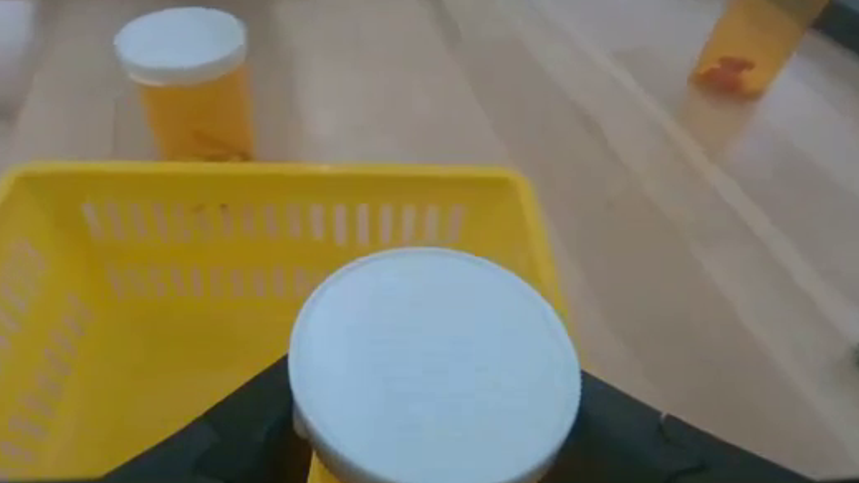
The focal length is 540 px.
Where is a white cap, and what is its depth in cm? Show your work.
Pixel: (432, 363)
Endpoints: (292, 380), (580, 380)
Apparent size = 580 - 292 = 288 px
Physical size ~ 4.4 cm
Distance = focal length * physical size / apparent size = 540 * 4.4 / 288 = 8.2 cm
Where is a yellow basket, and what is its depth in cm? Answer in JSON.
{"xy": [128, 272], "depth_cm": 17.8}
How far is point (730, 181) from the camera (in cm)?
25.1
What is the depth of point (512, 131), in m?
0.273
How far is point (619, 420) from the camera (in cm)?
7.2
